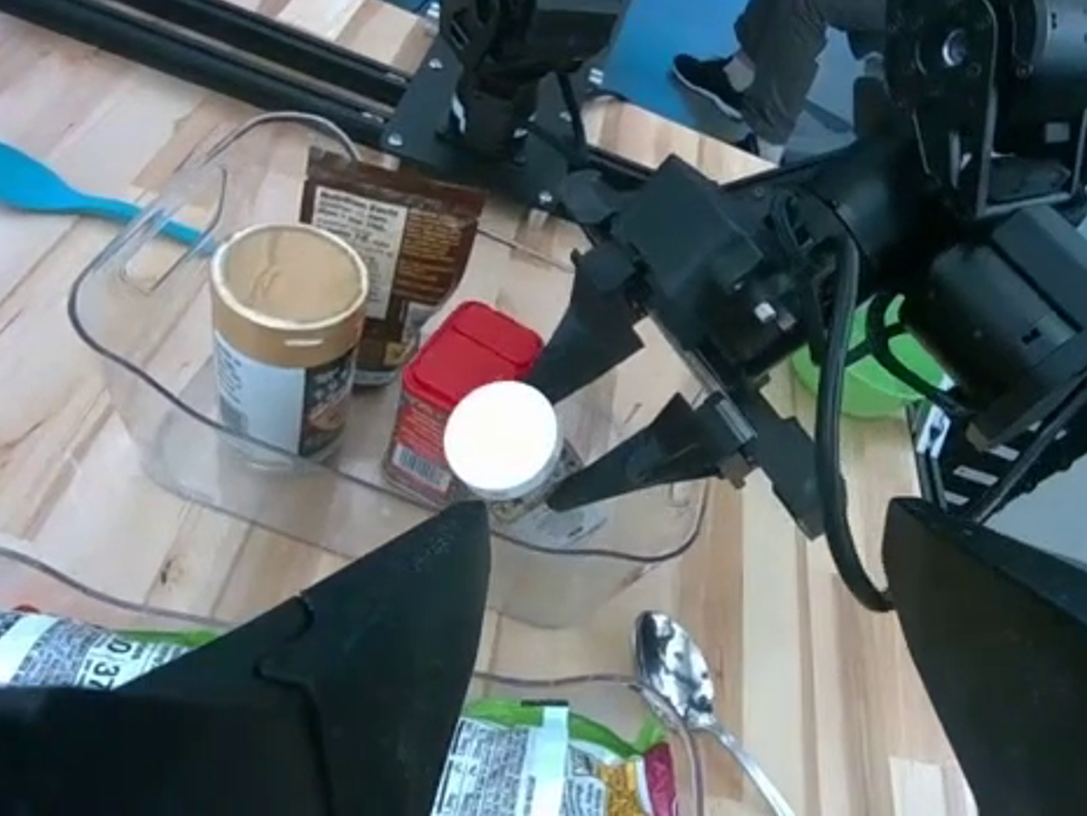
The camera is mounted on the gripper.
1. If the handle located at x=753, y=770 and the white lid are sorted by x with reverse=True, which ends up last, the white lid or the handle?
The white lid.
2. If the handle is tapped gently on its left side as the camera sees it, so it shifts a bit, are the white lid and the handle closer together or further apart afterwards?
Further apart.
3. Printing this photo line by line beginning at the top, would the white lid start printing earlier than the handle?
Yes.
